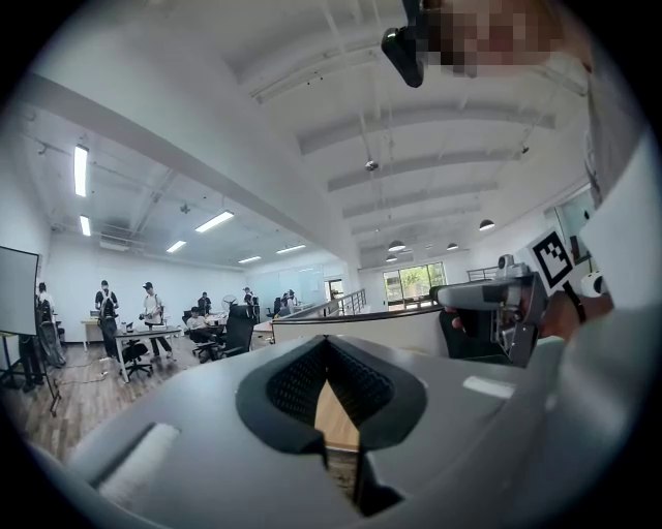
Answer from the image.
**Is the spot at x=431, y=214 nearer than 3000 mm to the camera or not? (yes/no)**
No

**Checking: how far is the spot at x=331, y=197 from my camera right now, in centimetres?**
The depth is 420.6 cm.

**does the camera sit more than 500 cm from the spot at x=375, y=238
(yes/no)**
Yes

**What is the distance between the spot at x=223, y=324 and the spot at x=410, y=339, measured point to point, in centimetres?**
roughly 385.7 cm

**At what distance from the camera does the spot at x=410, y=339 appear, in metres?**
I'd say 1.031 m.

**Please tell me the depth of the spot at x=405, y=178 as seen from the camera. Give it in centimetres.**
Somewhere near 367.0 cm.

